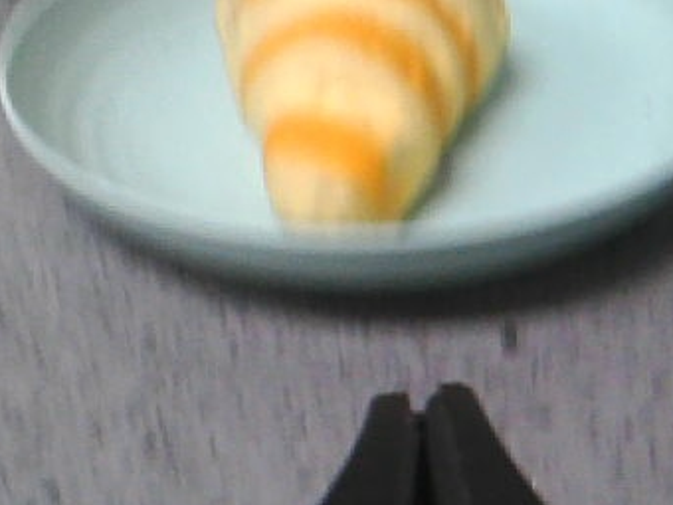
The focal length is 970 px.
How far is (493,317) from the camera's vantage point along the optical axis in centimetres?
21.4

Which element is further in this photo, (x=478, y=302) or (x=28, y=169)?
(x=28, y=169)

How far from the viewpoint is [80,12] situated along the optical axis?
29.9cm

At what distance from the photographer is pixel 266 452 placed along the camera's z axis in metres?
0.188

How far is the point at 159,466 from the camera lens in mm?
187

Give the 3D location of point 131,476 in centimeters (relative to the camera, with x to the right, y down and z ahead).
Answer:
(-3.7, 4.1, 18.5)

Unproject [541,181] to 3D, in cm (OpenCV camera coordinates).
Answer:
(5.3, -1.8, 25.0)

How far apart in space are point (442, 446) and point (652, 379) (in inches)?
4.44

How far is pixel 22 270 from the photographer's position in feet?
0.769

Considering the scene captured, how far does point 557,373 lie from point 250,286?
0.073 metres

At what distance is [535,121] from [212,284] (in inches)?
4.16

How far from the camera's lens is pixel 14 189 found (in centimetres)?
26.2

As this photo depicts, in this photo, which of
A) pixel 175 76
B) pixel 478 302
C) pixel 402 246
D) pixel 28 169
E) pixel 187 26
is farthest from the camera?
pixel 187 26

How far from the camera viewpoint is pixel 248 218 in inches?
9.56

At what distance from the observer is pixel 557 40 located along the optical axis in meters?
0.309

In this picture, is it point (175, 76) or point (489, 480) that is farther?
point (175, 76)

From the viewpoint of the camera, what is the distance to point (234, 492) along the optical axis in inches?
7.13

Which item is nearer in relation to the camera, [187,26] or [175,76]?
[175,76]

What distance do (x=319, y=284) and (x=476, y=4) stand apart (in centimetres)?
10.0

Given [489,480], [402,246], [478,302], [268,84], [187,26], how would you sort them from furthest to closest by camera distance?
[187,26]
[268,84]
[478,302]
[402,246]
[489,480]

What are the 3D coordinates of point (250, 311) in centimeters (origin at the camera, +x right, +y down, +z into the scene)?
(-1.9, 1.3, 22.0)

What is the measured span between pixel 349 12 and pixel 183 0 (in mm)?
104
